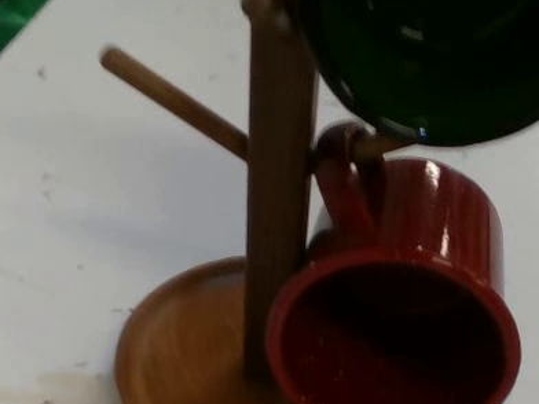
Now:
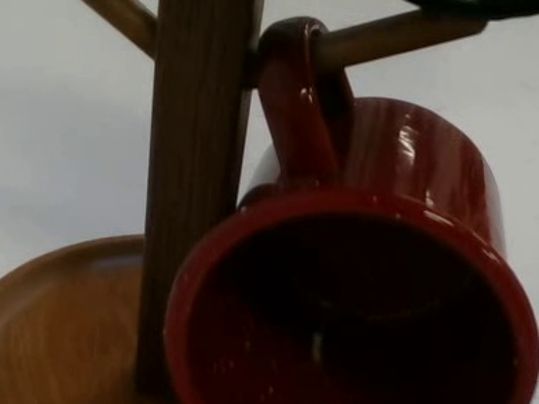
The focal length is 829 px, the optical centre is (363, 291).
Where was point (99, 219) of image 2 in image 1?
[201, 241]
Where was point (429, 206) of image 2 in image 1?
[435, 253]
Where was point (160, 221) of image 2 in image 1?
[256, 266]
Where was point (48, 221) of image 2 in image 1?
[164, 247]
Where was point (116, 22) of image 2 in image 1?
[217, 136]
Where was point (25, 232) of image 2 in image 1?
[148, 258]
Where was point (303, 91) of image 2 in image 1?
[345, 176]
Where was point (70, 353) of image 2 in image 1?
[197, 353]
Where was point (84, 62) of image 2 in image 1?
hidden
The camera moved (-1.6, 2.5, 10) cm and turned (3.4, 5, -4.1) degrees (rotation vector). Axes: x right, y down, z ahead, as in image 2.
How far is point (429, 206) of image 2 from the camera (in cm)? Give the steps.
Same point in image 1: (435, 253)
Lens distortion: small
Without the rotation = (435, 253) rotated by (-3.4, -5, 4.1) degrees = (363, 305)
Parallax in y = 305 - 206 = 99 px
Pixels from centre = 305 - 291 = 14 px
Depth = (focal length * move down - pixels from centre * move ahead) / parallax = (829 * 2.5 - 14 * 10) / 99 = (2072.5 - 140) / 99 = 1932.5 / 99 = 19.5 cm
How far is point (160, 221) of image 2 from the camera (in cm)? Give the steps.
Same point in image 1: (256, 266)
Lens distortion: small
Without the rotation = (256, 266) rotated by (-3.4, -5, 4.1) degrees = (182, 305)
Parallax in y = 305 - 221 = 84 px
Pixels from centre = 305 - 291 = 14 px
Depth = (focal length * move down - pixels from centre * move ahead) / parallax = (829 * 2.5 - 14 * 10) / 84 = (2072.5 - 140) / 84 = 1932.5 / 84 = 23.0 cm
